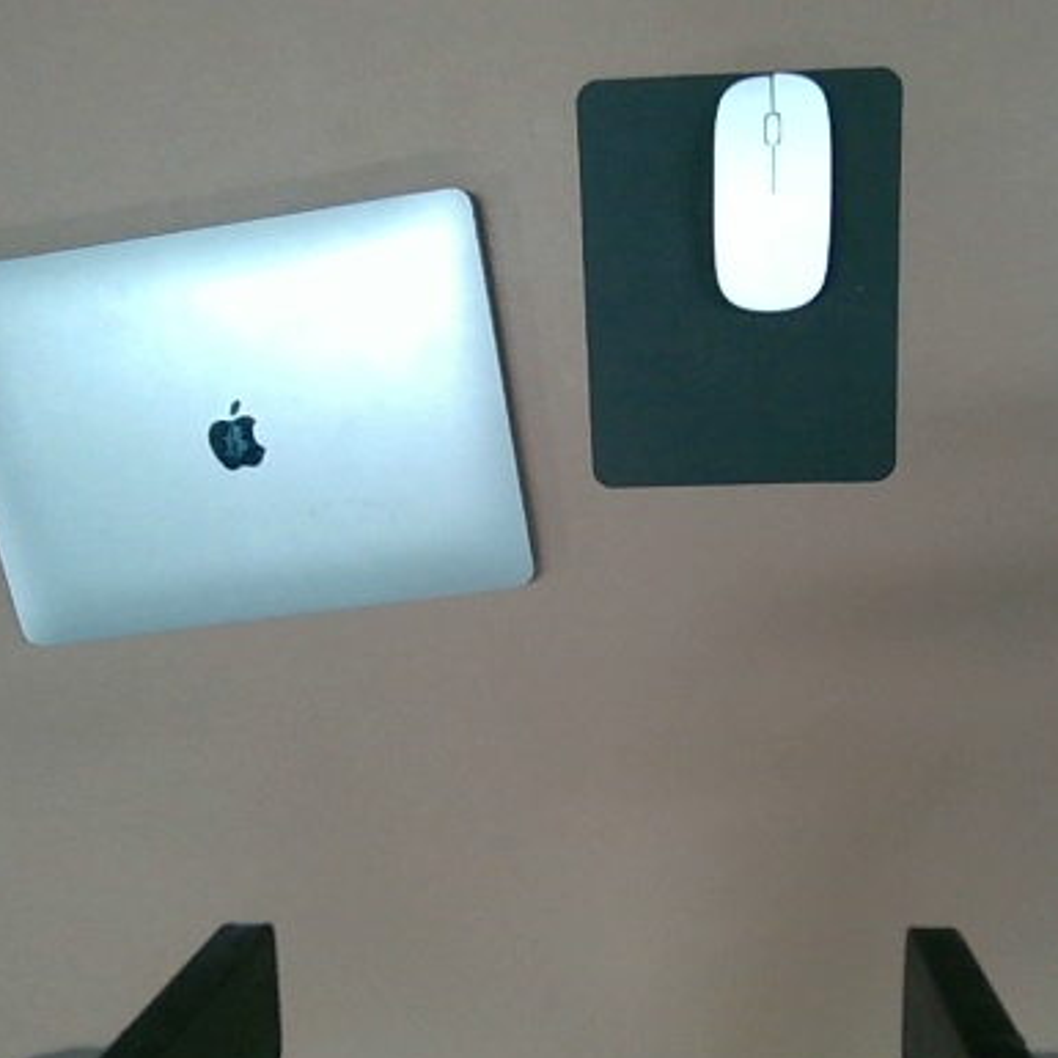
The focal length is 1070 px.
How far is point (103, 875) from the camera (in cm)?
66.4
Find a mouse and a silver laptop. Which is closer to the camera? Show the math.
Mouse: at (773, 116), depth ≈ 52.1 cm
Silver laptop: at (229, 419), depth ≈ 58.1 cm
Comparison: 52.1 < 58.1
Answer: mouse
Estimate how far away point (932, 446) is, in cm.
57.6
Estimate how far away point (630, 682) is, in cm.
61.7
